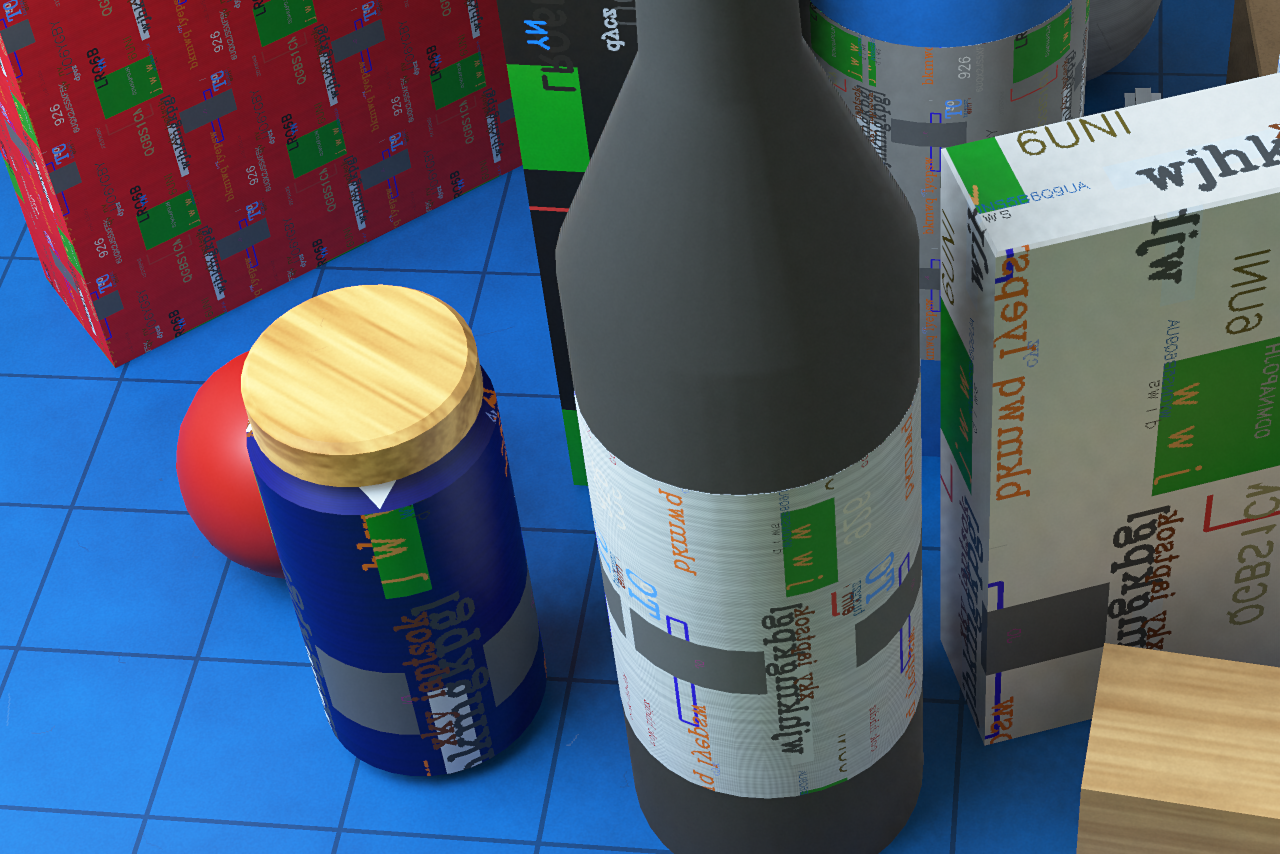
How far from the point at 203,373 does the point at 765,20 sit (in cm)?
35.6

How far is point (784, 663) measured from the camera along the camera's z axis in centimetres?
56.1

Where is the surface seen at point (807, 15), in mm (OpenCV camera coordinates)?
(43, -106, 638)

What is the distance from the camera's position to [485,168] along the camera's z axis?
2.688 feet

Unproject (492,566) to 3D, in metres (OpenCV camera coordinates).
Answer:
(-0.036, 0.034, 0.613)

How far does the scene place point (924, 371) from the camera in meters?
0.699

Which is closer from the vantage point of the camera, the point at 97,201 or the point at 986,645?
the point at 986,645

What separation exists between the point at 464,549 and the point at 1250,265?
195mm

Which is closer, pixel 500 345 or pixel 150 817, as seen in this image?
pixel 150 817

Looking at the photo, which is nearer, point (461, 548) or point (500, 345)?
point (461, 548)

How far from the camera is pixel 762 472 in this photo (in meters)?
0.515

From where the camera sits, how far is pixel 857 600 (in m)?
0.555

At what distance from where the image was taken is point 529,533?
71.7 cm

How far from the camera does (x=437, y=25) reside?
0.771m

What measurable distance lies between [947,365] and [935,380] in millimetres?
109

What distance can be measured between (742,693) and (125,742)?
0.198m

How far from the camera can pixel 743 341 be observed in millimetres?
491

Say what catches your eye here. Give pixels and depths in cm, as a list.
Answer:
- jar (396,526): 58.3 cm
